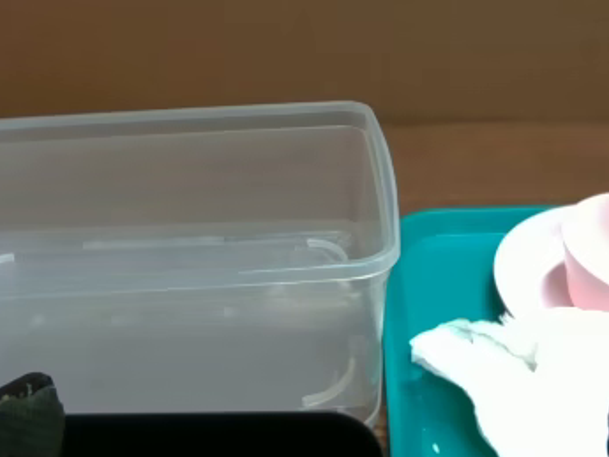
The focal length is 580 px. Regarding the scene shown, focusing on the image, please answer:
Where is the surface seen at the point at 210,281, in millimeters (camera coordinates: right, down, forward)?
(-37, 21, 235)

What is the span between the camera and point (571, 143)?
543 millimetres

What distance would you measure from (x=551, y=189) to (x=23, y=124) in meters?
0.410

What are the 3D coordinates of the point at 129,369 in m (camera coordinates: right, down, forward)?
(-0.084, 0.068, 0.287)

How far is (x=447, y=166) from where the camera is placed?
20.74 inches

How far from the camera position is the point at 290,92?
2.000 feet

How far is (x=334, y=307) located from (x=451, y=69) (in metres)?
0.399

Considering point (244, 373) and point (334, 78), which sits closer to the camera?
point (244, 373)

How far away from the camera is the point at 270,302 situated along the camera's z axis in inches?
9.88

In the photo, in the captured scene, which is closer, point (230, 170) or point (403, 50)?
point (230, 170)

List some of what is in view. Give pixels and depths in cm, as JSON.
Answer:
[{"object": "tub", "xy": [126, 237], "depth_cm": 43.6}]

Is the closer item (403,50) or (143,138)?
(143,138)

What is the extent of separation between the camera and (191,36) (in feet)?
1.930

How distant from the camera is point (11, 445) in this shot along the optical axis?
0.279 ft

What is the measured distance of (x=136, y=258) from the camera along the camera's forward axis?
42.5 cm

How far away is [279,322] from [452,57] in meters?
0.406

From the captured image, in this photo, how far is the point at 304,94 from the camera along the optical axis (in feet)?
1.998

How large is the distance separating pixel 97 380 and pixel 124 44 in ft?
1.367
